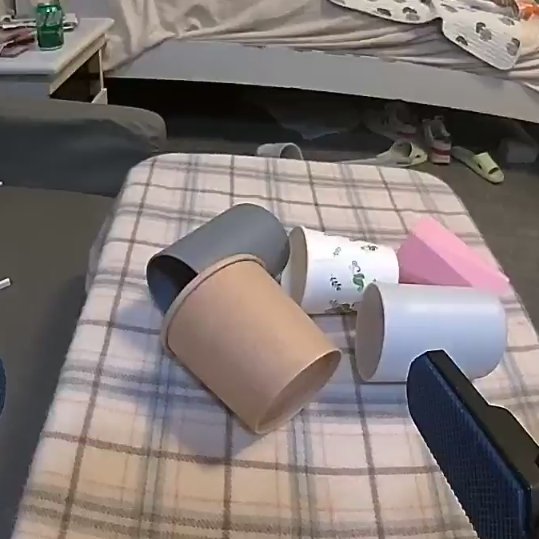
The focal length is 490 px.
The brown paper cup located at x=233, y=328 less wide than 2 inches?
no
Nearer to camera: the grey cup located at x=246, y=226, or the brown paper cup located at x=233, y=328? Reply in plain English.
The nearer one is the brown paper cup.
